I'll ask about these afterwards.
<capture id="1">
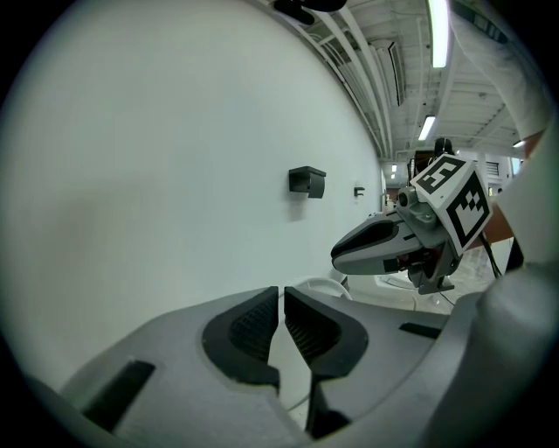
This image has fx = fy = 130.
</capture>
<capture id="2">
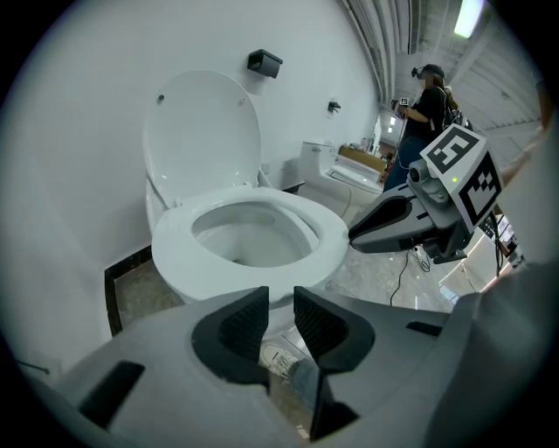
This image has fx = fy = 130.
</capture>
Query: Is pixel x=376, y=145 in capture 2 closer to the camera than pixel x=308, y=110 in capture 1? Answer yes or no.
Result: No
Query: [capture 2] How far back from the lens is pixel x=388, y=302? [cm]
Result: 59.9 centimetres
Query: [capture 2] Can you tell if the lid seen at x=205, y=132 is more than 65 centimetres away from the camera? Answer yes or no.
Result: No
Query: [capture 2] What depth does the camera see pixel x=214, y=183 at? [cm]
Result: 41.1 centimetres
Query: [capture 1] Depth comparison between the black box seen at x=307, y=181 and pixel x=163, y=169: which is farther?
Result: The black box seen at x=307, y=181
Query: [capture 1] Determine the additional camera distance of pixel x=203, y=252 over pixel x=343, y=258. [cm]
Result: 21.3 centimetres
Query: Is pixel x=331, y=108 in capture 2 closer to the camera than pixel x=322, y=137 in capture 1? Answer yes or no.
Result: No
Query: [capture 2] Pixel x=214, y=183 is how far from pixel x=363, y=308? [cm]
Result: 47.7 centimetres
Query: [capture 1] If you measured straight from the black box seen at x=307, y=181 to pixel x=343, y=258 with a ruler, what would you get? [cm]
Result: 44.9 centimetres
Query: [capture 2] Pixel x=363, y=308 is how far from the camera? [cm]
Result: 6.2 centimetres
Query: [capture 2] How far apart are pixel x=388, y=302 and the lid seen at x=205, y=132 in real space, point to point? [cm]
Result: 120.8 centimetres
